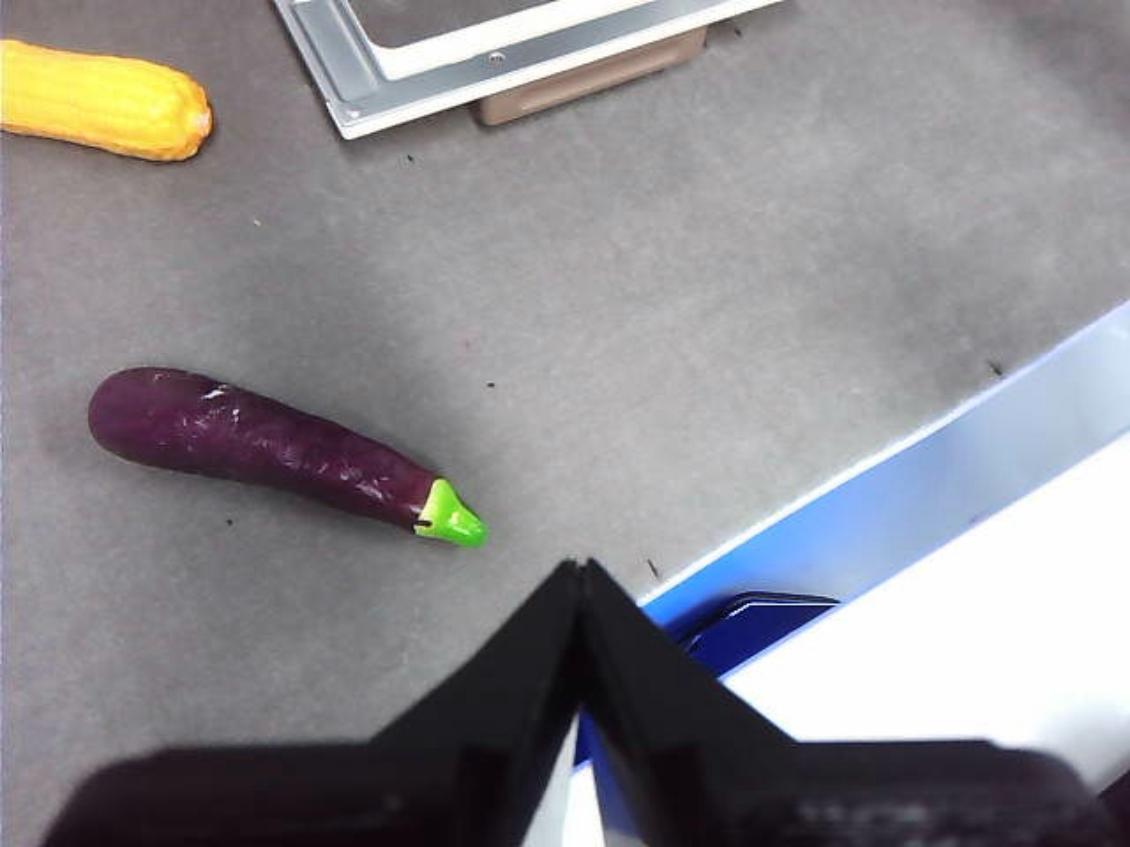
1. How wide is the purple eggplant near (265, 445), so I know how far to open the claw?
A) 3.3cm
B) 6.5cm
A
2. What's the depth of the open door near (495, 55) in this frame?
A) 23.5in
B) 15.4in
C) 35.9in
B
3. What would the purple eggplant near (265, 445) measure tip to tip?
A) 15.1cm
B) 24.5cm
A
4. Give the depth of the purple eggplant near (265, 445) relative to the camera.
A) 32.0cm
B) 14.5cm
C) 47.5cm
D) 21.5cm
A
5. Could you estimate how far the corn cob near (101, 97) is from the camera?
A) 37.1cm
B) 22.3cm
A
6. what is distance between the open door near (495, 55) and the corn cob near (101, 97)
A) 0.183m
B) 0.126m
A
